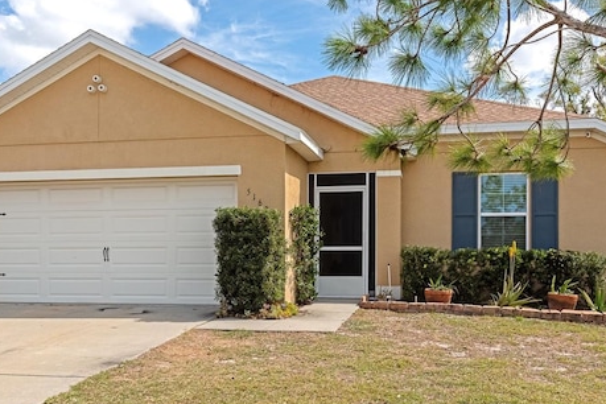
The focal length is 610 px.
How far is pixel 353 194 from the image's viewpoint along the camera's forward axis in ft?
41.3

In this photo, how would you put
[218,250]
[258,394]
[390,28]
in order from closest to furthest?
[390,28] < [258,394] < [218,250]

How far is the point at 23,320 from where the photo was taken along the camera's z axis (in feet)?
30.6

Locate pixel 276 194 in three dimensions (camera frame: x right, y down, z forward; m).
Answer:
(-0.46, -0.12, 10.50)

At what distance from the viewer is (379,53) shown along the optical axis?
4.59 meters

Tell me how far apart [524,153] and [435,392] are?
2314mm

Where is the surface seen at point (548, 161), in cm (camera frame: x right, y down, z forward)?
(180, -30, 467)

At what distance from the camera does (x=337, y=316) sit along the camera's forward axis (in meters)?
9.90

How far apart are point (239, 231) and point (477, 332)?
374cm

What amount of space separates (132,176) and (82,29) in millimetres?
2756

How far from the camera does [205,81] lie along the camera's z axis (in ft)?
45.6

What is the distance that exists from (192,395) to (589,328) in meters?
6.61

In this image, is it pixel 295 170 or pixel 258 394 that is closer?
pixel 258 394

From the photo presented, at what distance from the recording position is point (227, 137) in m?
10.7

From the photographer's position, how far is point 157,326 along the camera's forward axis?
344 inches

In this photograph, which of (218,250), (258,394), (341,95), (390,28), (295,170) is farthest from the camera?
(341,95)

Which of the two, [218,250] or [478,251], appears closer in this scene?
[218,250]

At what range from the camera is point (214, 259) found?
10.8 metres

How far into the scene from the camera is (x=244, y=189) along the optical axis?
10640 millimetres

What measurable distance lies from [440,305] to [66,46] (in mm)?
8010

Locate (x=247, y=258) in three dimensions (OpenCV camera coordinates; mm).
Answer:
(-864, 872, 9421)

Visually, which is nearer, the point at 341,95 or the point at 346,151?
the point at 346,151

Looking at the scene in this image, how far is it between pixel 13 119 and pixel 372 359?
27.1ft
